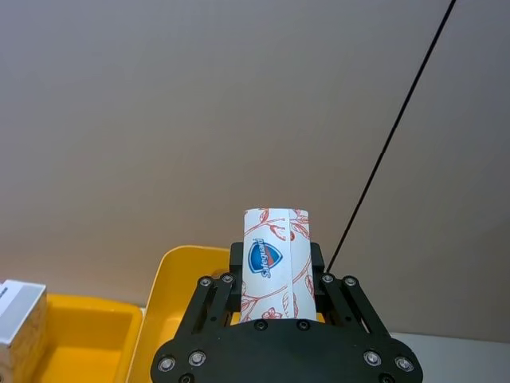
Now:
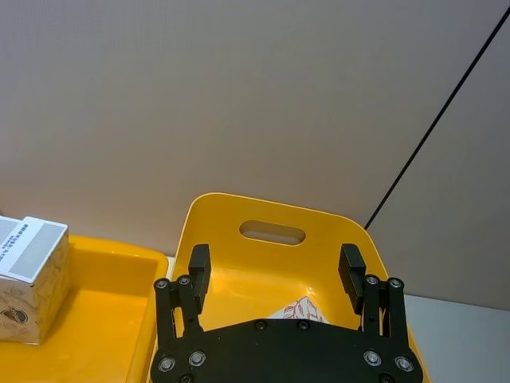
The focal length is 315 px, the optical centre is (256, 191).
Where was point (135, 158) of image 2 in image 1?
[110, 219]
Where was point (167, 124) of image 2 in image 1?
[138, 188]
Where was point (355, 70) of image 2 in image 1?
[295, 137]
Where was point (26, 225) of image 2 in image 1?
[6, 288]
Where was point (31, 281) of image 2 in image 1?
[8, 342]
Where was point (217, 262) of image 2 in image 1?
hidden
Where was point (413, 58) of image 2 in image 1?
[341, 126]
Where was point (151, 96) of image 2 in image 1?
[122, 166]
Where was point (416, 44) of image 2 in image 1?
[341, 115]
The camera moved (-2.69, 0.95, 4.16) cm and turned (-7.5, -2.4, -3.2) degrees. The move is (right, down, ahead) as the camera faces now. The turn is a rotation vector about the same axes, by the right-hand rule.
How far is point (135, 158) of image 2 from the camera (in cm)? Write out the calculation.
In image 1: (110, 219)
Lens distortion: small
Without the rotation = (110, 219) rotated by (7.5, 2.4, 3.2) degrees = (126, 170)
Shift in y = 170 - 158 = 12 px
Pixels from centre = 170 - 191 = -21 px
Depth = (focal length · move down - pixels from centre · move ahead) / shift = (315 · 0.95 - (-21) · 4.16) / 12 = (299.25 - (-87.36)) / 12 = 386.61 / 12 = 32.2 cm
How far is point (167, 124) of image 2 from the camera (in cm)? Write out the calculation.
In image 1: (138, 188)
Lens distortion: small
Without the rotation = (138, 188) rotated by (7.5, 2.4, 3.2) degrees = (153, 141)
Shift in y = 141 - 124 = 17 px
Pixels from centre = 141 - 191 = -50 px
Depth = (focal length · move down - pixels from centre · move ahead) / shift = (315 · 0.95 - (-50) · 4.16) / 17 = (299.25 - (-208)) / 17 = 507.25 / 17 = 29.8 cm
